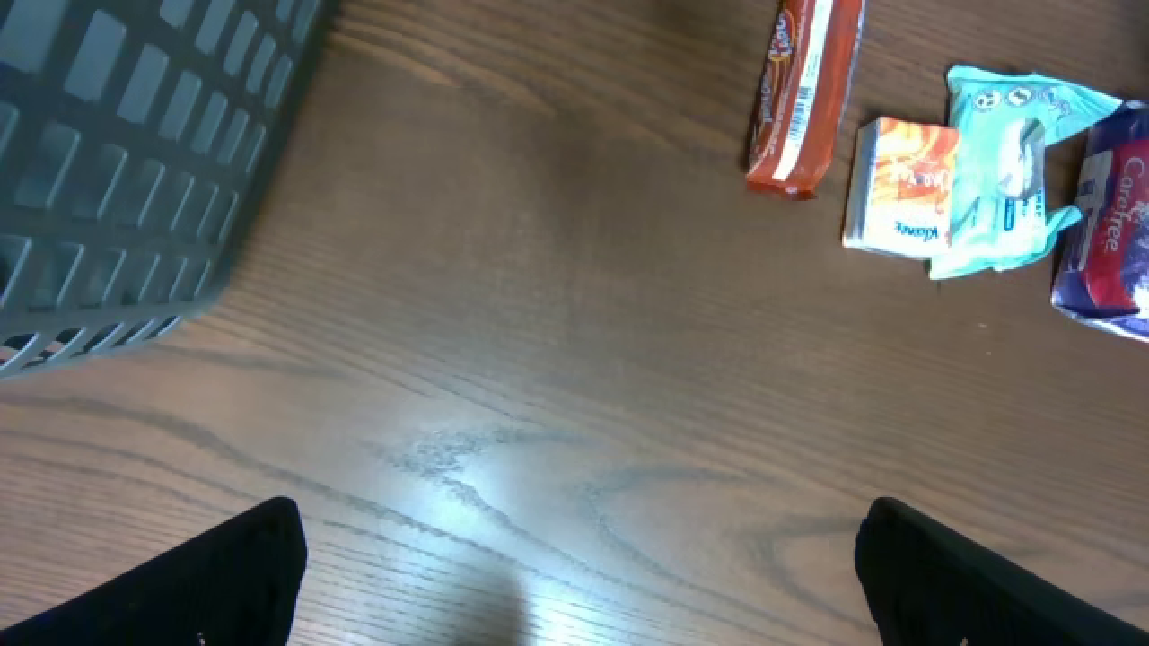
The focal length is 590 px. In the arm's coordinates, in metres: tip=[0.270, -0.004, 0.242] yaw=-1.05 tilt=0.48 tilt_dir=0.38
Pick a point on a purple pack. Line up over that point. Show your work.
Purple pack: at (1103, 277)
Going straight down, the gripper lands at: (546, 388)
Error right in the picture ≈ 0.310 m
Error up in the picture ≈ 0.068 m
Picture right, in the arm's axes = (cos(yaw), sin(yaw)) = (cos(-1.05), sin(-1.05)) = (0.498, -0.867)
Picture up, in the arm's axes = (-sin(yaw), cos(yaw)) = (0.867, 0.498)
Move = error right · picture right + error up · picture up = 0.310 · (0.498, -0.867) + 0.068 · (0.867, 0.498) = (0.213, -0.235) m
Goal = tip + move = (0.270, -0.004) + (0.213, -0.235) = (0.483, -0.239) m
Distance to move = √(0.213² + (-0.235)²) = 0.317 m
Lined up already (within 0.02 m)? 0.317 ≥ 0.02, so no
